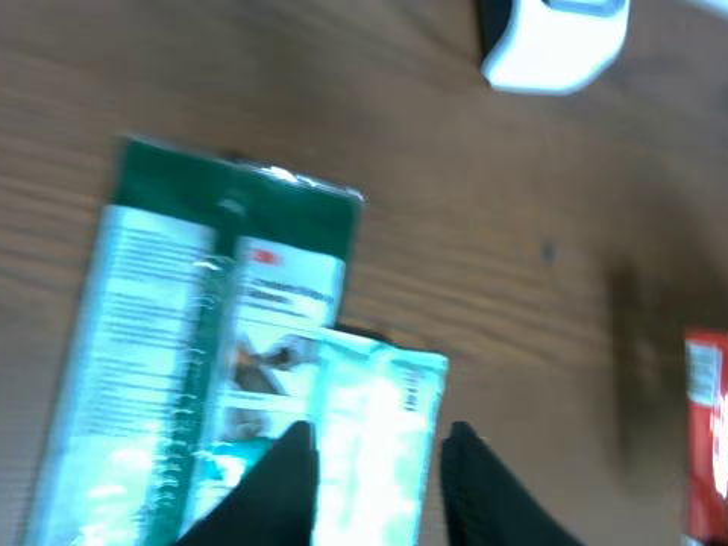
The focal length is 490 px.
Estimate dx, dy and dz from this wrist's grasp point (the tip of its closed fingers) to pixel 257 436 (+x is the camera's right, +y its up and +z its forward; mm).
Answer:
(-59, -55, 175)

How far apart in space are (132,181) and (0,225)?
0.222 feet

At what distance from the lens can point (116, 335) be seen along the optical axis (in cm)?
25.7

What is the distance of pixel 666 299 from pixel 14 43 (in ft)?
1.576

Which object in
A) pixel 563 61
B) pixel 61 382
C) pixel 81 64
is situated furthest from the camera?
pixel 563 61

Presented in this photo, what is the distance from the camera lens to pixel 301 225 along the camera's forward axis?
300mm

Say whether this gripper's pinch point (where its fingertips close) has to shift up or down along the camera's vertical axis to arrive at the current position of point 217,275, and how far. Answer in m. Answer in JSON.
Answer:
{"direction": "up", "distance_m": 0.033}

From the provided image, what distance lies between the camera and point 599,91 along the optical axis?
15.78 inches

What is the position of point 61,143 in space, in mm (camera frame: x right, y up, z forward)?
(-165, 71, 270)

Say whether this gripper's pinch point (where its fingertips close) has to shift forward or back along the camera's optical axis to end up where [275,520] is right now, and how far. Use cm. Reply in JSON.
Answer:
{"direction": "back", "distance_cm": 2.5}

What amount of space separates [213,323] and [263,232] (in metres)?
0.060

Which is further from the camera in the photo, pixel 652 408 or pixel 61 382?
pixel 652 408

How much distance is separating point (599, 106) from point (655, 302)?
0.167 metres

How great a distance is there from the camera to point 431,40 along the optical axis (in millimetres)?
354

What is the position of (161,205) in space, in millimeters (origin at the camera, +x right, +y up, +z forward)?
(-113, 37, 276)

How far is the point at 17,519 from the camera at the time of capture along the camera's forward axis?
244mm

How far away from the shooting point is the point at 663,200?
0.409 meters

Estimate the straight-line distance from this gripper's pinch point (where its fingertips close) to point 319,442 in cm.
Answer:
18.9

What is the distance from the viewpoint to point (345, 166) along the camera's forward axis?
321 mm

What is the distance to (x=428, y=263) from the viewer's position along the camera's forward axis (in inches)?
13.07

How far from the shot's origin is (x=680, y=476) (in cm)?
38.2

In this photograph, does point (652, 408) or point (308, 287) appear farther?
point (652, 408)

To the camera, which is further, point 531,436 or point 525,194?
point 525,194

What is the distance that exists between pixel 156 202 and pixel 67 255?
5.4cm

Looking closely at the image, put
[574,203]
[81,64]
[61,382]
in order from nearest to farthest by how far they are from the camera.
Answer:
[61,382]
[81,64]
[574,203]

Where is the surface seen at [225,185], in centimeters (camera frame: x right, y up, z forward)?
(-8.1, 5.1, 29.0)

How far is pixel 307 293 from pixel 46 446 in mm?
155
